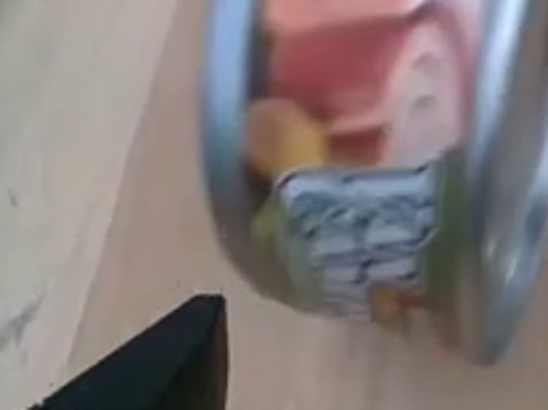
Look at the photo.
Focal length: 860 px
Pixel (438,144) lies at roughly nine centimetres from the camera.
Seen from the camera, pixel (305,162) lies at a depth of nine centimetres.
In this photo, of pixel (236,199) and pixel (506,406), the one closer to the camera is pixel (236,199).
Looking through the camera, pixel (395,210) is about nine centimetres away.
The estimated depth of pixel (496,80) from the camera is nine centimetres.
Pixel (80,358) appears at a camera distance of seventeen centimetres.
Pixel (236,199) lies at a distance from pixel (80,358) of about nine centimetres.
